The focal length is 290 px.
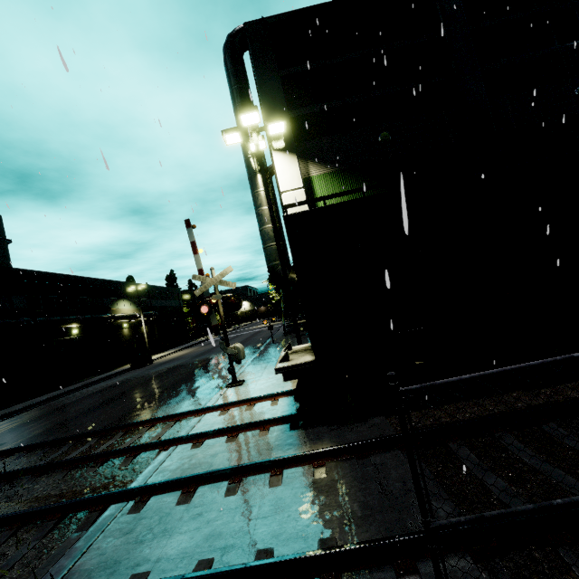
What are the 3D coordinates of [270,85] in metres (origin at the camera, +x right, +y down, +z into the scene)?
(-0.82, -8.56, 12.15)

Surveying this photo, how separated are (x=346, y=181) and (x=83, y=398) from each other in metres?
21.1

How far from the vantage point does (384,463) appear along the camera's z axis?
4.69 metres

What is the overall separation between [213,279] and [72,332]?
25.6 m

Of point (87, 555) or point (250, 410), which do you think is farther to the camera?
point (250, 410)

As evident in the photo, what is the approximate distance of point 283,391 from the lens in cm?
914

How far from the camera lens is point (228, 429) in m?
7.14

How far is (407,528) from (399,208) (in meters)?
5.90

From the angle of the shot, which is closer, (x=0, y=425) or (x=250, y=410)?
(x=250, y=410)

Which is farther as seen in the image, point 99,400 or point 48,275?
point 48,275

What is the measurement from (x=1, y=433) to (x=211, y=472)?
1585 cm

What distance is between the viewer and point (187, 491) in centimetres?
502

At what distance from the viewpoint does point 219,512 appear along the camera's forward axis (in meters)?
4.36

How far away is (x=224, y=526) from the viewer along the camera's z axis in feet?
13.2

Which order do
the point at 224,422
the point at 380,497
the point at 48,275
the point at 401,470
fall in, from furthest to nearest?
the point at 48,275
the point at 224,422
the point at 401,470
the point at 380,497

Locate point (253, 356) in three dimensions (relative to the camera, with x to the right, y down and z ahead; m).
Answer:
(-2.38, 4.49, 19.30)

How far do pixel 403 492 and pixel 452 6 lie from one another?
17.4 metres

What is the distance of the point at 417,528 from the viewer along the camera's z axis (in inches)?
131

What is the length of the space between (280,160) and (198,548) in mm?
11987

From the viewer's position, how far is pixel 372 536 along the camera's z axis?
3365mm

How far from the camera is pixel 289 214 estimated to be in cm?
679

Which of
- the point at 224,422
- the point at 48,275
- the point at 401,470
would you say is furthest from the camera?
the point at 48,275

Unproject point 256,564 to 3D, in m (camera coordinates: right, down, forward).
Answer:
(-0.35, 2.90, 3.06)
